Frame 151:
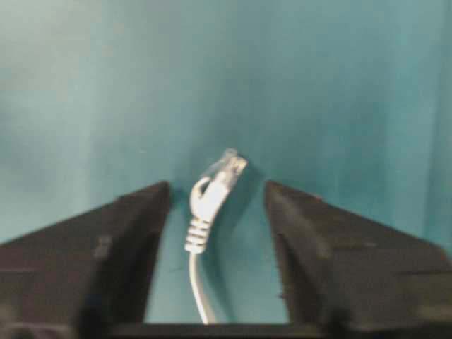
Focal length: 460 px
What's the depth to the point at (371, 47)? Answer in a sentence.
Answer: The point at (371, 47) has a depth from the camera of 5.9 inches.
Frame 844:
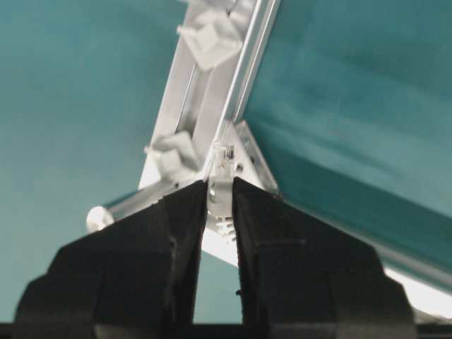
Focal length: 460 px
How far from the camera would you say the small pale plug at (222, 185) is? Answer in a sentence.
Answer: The distance from the camera to the small pale plug at (222, 185) is 6.1 inches.
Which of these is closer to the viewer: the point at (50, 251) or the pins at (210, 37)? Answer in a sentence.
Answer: Comparing the point at (50, 251) and the pins at (210, 37), the smaller distance from the camera belongs to the pins at (210, 37).
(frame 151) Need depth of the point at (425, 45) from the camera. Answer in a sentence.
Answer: Looking through the camera, the point at (425, 45) is about 5.8 inches away.
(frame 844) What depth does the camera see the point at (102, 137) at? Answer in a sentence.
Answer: The point at (102, 137) appears at a camera distance of 9.6 inches.
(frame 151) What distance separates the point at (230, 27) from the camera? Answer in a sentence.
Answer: The point at (230, 27) is at a depth of 6.2 inches.
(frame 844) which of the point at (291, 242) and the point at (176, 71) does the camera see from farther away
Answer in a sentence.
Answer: Of the point at (291, 242) and the point at (176, 71), the one with the larger depth is the point at (176, 71).
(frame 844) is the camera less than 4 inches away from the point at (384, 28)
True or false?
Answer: False
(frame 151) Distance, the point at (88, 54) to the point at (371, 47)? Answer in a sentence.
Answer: The estimated distance from the point at (371, 47) to the point at (88, 54) is 3.9 inches.
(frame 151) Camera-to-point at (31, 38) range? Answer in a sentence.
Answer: The estimated depth of the point at (31, 38) from the camera is 6.7 inches.
